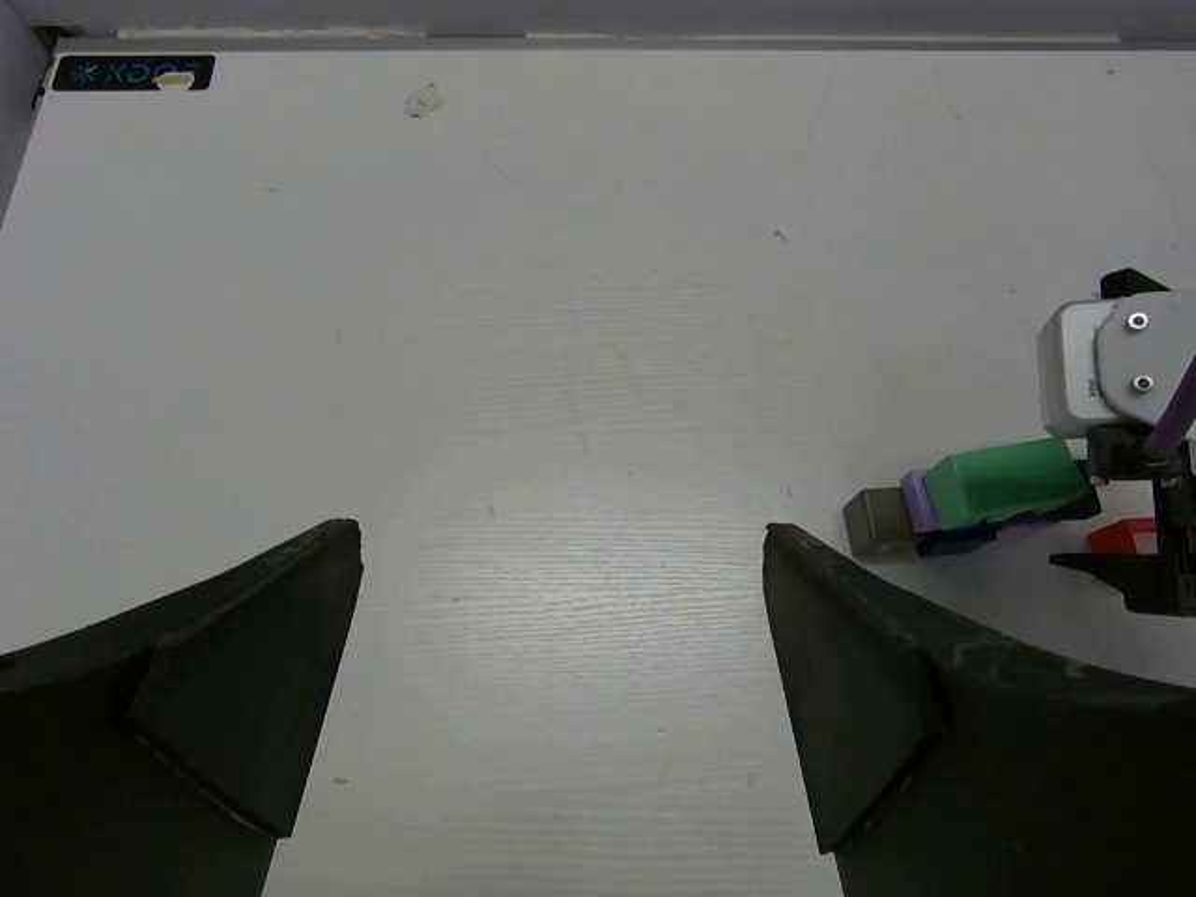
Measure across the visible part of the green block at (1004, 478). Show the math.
Actual size ~ 3.1 cm
Endpoints: (999, 447), (1011, 514)
Size in the image = sqrt((1011 - 999)**2 + (514 - 447)**2) = 68 px
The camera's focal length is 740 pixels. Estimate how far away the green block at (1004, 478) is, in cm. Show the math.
Distance = focal length * actual size / size in the image = 740 * 3.1 / 68 = 33.7 cm
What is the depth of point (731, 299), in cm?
46.1
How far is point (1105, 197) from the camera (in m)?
0.495
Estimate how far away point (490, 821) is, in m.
0.350
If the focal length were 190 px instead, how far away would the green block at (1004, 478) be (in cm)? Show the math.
Distance = focal length * actual size / size in the image = 190 * 3.1 / 68 = 8.7 cm
